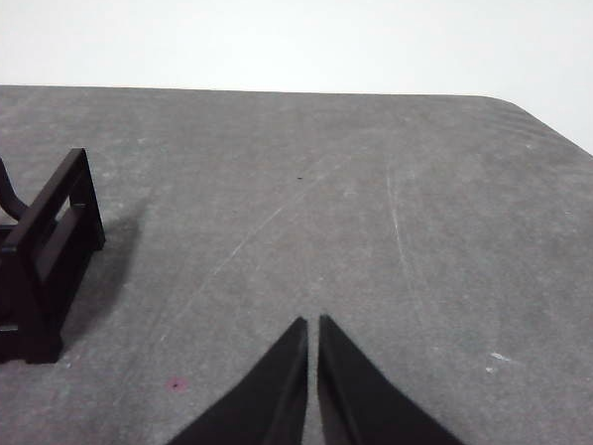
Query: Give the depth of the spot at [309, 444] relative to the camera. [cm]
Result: 22.0
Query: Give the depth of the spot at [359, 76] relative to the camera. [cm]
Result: 67.6
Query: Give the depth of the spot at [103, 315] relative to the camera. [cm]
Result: 28.8
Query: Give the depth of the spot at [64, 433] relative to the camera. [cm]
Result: 22.1
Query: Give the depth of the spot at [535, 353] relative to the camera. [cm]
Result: 27.5
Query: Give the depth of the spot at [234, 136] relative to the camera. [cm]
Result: 54.3
